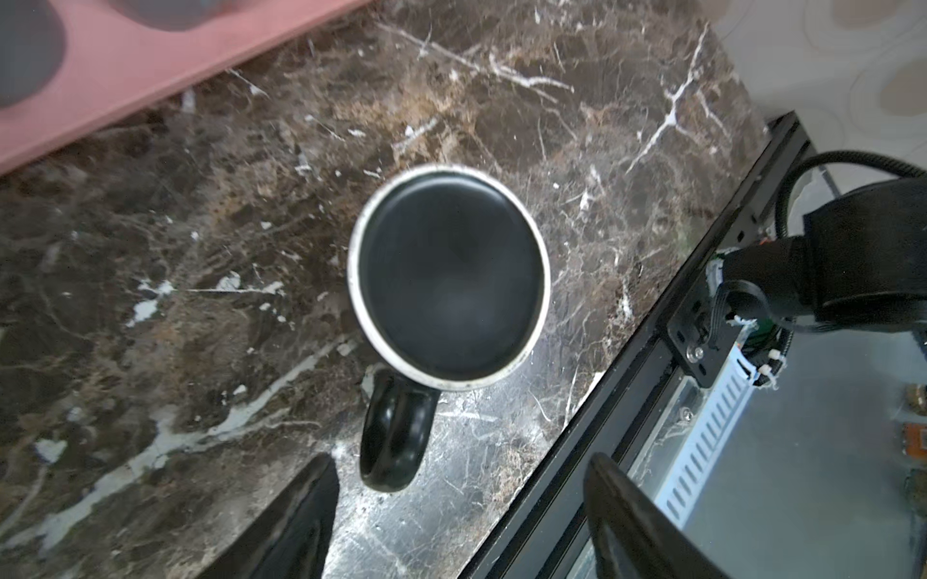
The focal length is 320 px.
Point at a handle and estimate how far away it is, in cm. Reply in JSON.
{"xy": [397, 440], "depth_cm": 11.8}
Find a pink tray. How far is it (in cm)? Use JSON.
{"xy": [126, 75], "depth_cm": 16.8}
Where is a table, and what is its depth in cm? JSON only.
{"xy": [150, 252], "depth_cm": 16.3}
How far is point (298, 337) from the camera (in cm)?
18.2
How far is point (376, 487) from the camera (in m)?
0.122
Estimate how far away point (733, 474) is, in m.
0.287
